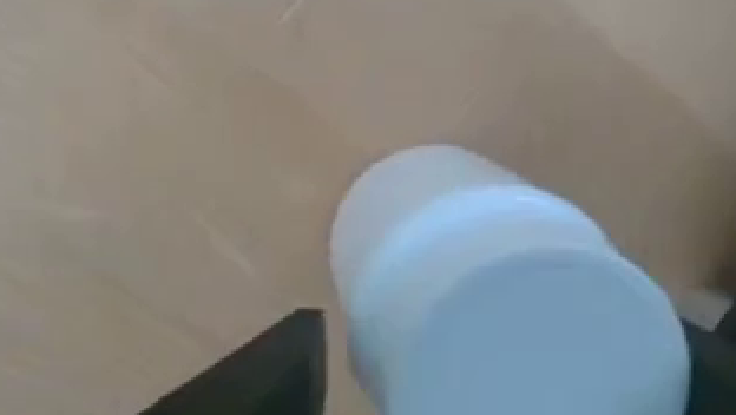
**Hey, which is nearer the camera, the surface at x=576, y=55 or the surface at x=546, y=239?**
the surface at x=546, y=239

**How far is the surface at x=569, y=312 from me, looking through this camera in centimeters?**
approx. 8.5 cm

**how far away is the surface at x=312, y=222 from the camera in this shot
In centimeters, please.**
approx. 15.3 cm

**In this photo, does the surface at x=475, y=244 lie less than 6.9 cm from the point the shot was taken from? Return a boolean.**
false

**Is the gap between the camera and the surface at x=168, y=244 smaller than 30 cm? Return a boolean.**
true

